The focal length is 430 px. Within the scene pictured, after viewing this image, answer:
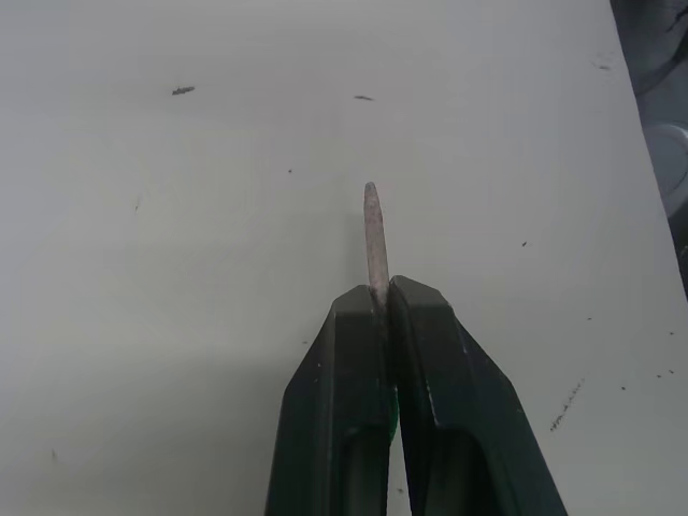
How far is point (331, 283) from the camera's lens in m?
0.11

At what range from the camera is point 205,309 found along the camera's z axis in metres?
0.11

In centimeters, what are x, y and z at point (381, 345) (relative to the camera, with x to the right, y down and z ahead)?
(0.6, 1.5, 7.0)

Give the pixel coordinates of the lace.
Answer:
[372,242]

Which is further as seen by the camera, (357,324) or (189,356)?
(189,356)

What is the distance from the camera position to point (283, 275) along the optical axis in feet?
0.37

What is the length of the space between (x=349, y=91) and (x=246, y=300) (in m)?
0.08

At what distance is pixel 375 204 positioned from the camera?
110 mm

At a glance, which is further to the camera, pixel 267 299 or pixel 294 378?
pixel 267 299

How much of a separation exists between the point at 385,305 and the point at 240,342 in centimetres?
3.9

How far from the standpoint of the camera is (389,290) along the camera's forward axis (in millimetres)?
90

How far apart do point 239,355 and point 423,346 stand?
52mm

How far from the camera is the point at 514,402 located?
63 mm

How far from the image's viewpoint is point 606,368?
10.4 cm

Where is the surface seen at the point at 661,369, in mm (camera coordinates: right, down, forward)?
(80, 28, 105)

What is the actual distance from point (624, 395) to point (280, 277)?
9.1 cm

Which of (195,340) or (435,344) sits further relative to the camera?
(195,340)

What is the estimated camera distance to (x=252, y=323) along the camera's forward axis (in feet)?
0.35
